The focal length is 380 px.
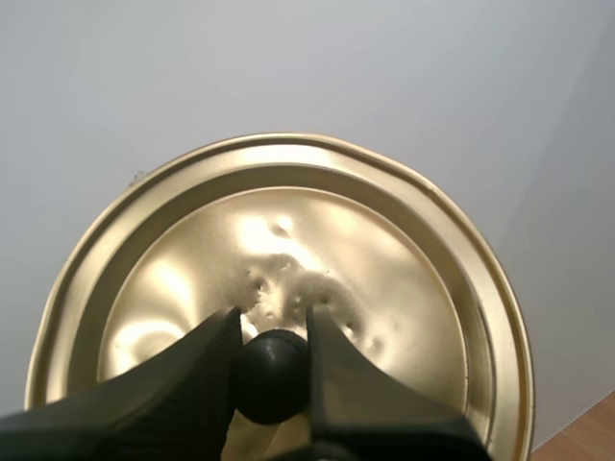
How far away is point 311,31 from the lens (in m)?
0.385

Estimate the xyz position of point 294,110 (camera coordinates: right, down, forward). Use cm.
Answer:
(-2.1, -12.5, 39.3)

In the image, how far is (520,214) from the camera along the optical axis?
46.0 centimetres

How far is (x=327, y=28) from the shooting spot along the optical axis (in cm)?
38.7

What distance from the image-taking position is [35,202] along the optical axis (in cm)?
36.8

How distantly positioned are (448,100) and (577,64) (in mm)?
180

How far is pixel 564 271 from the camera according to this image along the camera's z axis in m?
0.503

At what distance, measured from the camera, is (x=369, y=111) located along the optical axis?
40.0 cm

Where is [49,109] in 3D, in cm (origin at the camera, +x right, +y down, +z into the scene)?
(-25.8, -11.7, 36.0)

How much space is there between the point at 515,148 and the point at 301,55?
27.3cm

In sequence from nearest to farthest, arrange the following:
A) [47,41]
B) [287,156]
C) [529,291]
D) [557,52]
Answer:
[287,156]
[47,41]
[557,52]
[529,291]

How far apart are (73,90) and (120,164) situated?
0.081 meters

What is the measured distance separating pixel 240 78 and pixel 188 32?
6.7 cm

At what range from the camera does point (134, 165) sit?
383 millimetres

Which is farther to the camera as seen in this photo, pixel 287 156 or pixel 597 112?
pixel 597 112

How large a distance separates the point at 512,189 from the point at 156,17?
0.437 m

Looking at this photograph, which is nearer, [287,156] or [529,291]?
[287,156]

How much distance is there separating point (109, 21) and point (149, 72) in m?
0.058

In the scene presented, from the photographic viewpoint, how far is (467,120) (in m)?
0.421

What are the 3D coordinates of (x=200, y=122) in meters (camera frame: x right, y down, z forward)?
(-0.118, -0.111, 0.385)

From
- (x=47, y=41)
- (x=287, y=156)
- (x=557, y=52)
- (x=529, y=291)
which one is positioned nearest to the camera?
(x=287, y=156)

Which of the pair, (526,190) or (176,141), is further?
(526,190)

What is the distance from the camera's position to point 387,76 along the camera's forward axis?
1.307 ft
